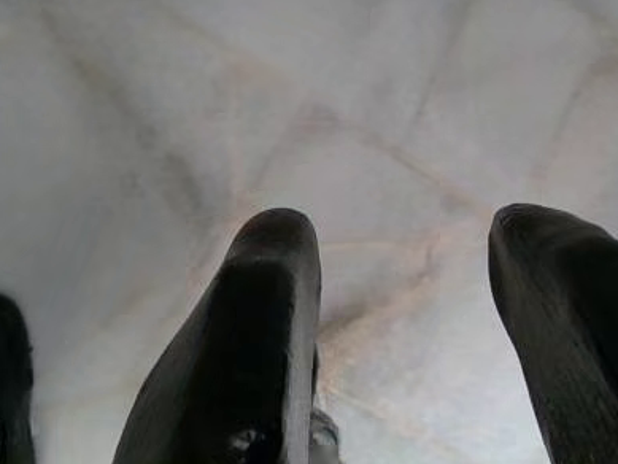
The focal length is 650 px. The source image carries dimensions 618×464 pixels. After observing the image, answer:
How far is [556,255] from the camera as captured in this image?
2.96 inches

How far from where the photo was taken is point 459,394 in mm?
650

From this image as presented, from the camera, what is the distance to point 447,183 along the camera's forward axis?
66.6 centimetres

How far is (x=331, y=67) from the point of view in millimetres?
667

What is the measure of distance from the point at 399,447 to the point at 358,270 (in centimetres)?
17.9

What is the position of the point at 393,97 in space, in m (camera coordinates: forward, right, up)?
(0.669, 0.091, 0.144)

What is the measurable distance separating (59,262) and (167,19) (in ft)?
0.896

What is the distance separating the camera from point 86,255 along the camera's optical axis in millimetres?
648

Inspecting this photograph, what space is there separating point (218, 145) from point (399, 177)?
19.2 cm

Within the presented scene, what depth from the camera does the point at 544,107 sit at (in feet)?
2.213

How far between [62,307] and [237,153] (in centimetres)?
23.0

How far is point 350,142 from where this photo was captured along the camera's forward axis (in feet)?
2.178

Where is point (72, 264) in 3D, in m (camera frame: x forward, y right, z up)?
(0.647, -0.235, -0.031)

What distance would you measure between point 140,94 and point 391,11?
282 mm

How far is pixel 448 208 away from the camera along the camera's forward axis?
0.664 m

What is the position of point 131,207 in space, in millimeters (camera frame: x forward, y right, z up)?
(652, -179, 26)

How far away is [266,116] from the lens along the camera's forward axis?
662 mm

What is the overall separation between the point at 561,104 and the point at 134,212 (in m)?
0.470
